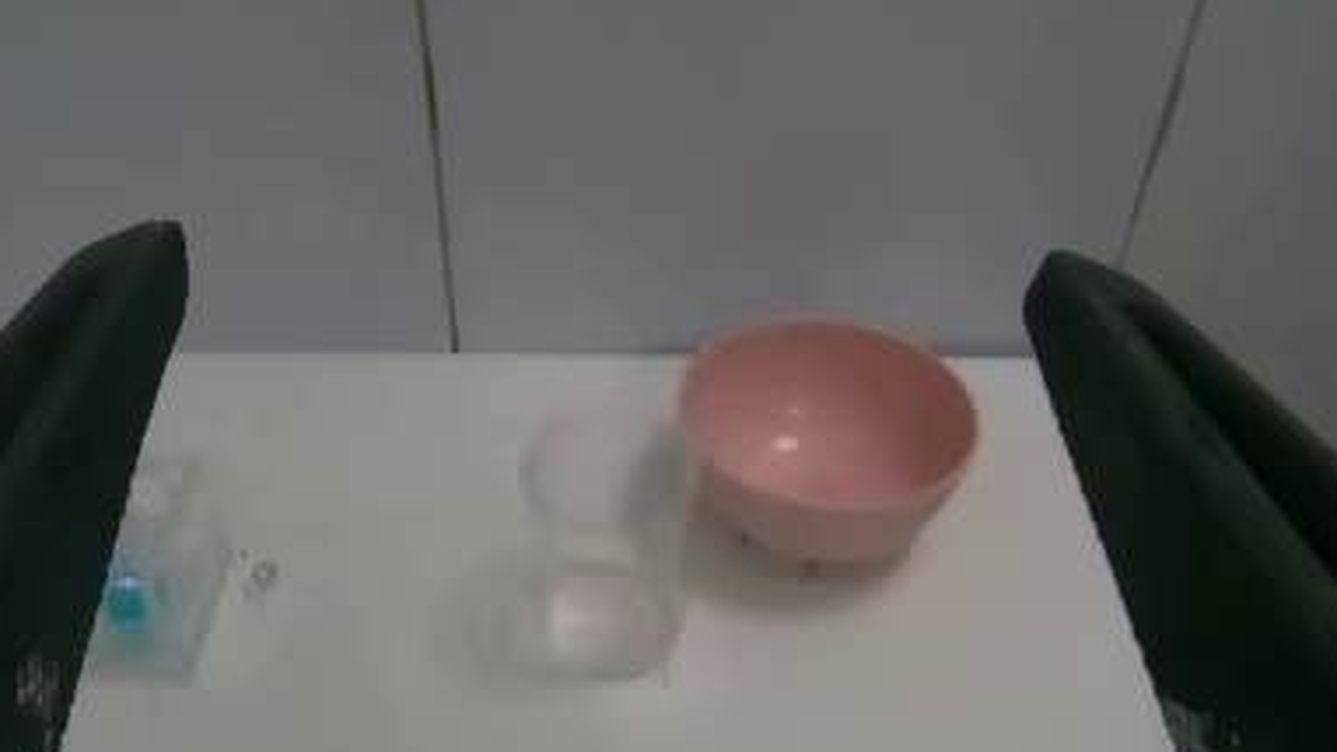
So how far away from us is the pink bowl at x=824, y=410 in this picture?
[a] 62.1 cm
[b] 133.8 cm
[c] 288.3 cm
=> a
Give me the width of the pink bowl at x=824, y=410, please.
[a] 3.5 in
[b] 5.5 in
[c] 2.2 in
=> b
